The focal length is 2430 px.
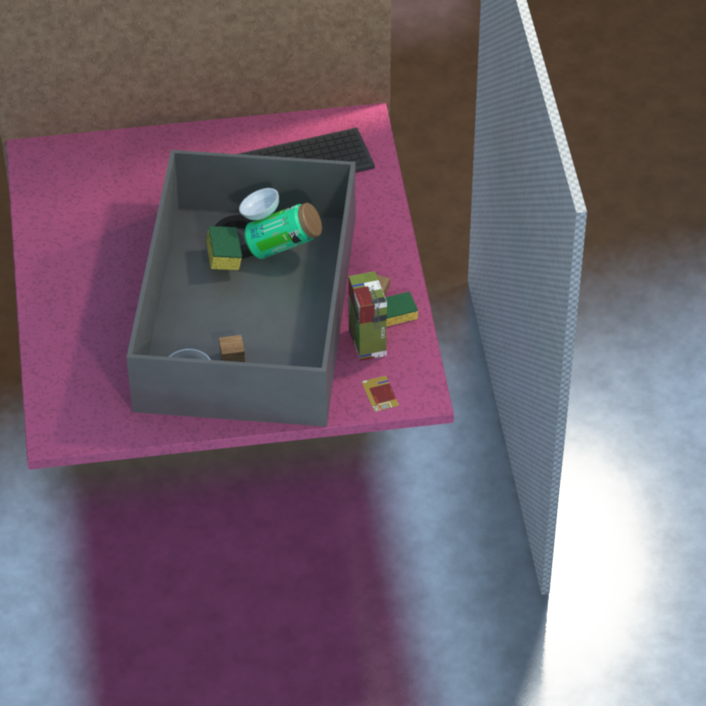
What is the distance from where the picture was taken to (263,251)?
17.055 feet

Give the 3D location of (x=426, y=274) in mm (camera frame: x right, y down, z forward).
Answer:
(186, -197, 6135)

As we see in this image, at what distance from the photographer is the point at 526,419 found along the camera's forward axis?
5425 mm

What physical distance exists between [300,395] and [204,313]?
38.0 cm

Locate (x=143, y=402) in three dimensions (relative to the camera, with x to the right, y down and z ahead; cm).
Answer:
(-42.6, 10.0, 495.2)

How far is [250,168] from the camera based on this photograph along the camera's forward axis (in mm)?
5254

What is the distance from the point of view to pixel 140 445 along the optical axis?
16.151ft

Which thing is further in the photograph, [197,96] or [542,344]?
[197,96]

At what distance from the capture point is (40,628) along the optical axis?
213.46 inches

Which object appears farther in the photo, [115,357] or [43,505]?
[43,505]

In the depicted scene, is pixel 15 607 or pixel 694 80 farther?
pixel 694 80

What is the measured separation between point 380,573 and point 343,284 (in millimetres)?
760

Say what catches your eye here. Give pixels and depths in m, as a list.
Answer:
- card [380,393]: 5.010 m
- sponge [401,308]: 5.126 m

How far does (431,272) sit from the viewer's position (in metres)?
6.142

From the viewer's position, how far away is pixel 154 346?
5.095 meters

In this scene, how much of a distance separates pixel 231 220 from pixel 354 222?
27.0 cm

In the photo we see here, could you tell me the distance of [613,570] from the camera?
5522mm

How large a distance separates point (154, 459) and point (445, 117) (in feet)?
4.517
